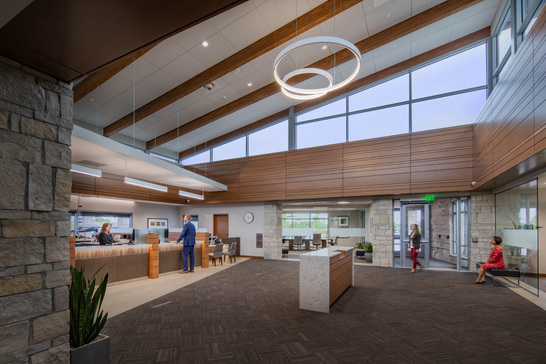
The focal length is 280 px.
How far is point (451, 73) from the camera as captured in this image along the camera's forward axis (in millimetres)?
8336

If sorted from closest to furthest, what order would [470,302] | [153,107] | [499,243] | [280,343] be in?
[280,343] → [470,302] → [499,243] → [153,107]

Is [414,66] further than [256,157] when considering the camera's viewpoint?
No

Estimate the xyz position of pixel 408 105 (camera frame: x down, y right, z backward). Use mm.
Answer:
(-2406, 4301, -8797)

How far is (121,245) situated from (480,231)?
31.2 feet

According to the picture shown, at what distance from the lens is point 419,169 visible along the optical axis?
823cm

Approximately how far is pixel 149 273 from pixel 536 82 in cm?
832

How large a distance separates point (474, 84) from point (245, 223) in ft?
29.6

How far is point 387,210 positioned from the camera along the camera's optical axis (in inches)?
352

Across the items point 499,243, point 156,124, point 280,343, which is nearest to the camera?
point 280,343

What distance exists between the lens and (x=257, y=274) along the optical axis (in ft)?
24.8

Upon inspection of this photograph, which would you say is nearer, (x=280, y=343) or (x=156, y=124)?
(x=280, y=343)

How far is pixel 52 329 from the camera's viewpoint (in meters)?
1.92

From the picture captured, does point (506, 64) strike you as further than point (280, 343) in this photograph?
Yes

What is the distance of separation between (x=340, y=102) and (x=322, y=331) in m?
8.23

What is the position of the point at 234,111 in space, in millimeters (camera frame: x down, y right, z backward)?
(-2451, -1341, -9688)

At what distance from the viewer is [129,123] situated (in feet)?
29.3

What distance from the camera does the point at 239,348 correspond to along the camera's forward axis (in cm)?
312

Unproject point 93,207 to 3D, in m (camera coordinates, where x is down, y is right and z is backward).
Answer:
(0.93, -6.62, -10.23)

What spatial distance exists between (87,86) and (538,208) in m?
10.4

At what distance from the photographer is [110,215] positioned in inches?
428

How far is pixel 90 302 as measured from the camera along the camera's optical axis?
2.39 meters

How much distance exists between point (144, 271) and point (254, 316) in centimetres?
410
